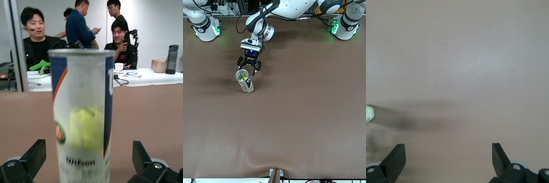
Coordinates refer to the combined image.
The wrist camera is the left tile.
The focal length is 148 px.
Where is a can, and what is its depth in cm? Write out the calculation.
Location: (82, 118)
Edges: (53, 115), (111, 115)
Span in pixels = 111 - 53 = 58 px
Actual span: about 6.7 cm
Distance = focal length * actual span / span in pixels = 148 * 6.7 / 58 = 17.1 cm
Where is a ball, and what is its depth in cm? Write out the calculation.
Location: (84, 127)
Edges: (70, 128), (103, 128)
Span in pixels = 103 - 70 = 33 px
Actual span: about 3.8 cm
Distance = focal length * actual span / span in pixels = 148 * 3.8 / 33 = 17.0 cm
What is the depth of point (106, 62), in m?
0.15
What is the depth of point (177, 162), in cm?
28.7
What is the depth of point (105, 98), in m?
0.16
